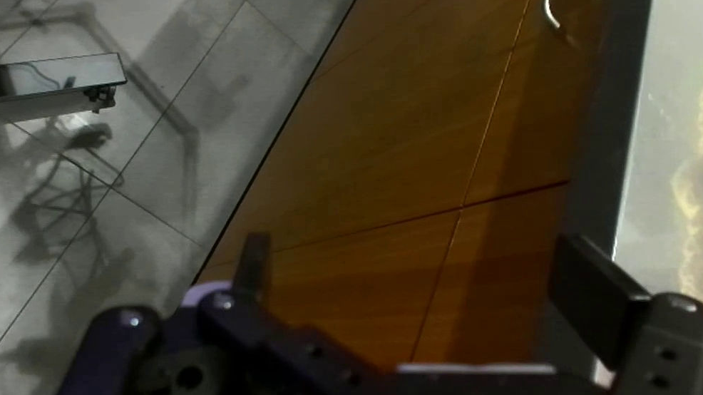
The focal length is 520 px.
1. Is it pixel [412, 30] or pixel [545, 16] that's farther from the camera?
Pixel [412, 30]
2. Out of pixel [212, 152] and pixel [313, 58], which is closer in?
Pixel [212, 152]
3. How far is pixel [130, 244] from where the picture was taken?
Approx. 98.4cm
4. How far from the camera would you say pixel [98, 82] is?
Approx. 92.4cm
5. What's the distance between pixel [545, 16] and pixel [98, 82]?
Approx. 75.7cm
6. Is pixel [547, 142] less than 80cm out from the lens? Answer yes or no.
Yes
